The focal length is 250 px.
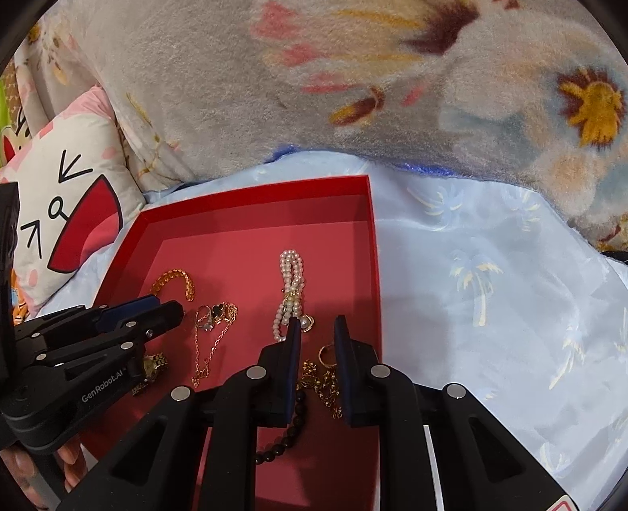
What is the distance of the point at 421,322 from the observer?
14.8cm

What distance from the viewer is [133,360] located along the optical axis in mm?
80

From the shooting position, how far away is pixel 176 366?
16.3 cm

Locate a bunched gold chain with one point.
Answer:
[324, 385]

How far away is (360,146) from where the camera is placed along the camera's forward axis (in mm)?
206

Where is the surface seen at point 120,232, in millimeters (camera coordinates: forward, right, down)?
(304, -308, -39)

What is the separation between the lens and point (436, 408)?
59 millimetres

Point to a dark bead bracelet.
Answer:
(289,441)

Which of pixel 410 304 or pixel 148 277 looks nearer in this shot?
pixel 410 304

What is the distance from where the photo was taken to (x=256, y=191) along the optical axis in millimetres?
198

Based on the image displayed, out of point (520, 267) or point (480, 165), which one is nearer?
point (520, 267)

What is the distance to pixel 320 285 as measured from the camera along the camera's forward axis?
7.21 inches

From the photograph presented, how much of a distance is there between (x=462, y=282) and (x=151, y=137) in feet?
1.39

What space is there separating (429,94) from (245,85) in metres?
0.16

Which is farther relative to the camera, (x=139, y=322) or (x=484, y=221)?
(x=484, y=221)

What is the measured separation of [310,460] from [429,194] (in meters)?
0.20

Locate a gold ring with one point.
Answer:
(327,355)

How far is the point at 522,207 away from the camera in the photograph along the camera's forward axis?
0.14m

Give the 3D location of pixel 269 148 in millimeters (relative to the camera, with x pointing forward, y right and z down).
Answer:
(258, -50, -120)

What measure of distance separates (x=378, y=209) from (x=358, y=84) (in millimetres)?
106
